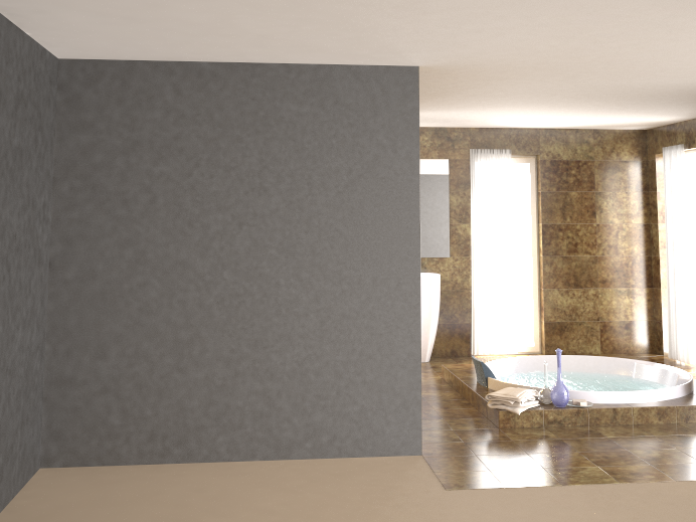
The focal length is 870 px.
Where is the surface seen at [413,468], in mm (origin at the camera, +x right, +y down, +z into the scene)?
(399, 1218, 5509)

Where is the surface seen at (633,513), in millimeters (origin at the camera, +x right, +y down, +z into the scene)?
(1452, 1260, 4675)

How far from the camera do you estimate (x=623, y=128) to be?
31.6ft

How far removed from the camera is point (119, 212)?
5.53 m

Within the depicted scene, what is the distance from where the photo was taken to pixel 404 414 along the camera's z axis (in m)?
5.77

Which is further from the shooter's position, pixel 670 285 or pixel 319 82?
pixel 670 285

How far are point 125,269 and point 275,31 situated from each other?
1.87 m

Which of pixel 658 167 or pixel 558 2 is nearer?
pixel 558 2

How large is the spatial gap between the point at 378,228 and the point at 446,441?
1539mm

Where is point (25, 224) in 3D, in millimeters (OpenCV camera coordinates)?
(-1789, -209, 4910)

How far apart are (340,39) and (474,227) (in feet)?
16.6

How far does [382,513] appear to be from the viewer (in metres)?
4.71

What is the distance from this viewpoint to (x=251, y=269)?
222 inches

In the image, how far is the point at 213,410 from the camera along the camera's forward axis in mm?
5649

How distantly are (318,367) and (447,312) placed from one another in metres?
4.16

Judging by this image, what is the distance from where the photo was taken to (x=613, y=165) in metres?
9.77

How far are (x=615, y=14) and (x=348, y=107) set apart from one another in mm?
1992

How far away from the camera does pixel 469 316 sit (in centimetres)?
969

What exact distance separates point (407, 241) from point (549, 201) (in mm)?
4447

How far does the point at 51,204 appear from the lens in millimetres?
5488

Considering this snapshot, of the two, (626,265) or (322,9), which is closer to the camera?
(322,9)

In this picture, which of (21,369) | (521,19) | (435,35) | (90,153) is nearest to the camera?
(521,19)

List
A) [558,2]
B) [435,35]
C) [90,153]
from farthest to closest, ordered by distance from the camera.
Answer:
1. [90,153]
2. [435,35]
3. [558,2]
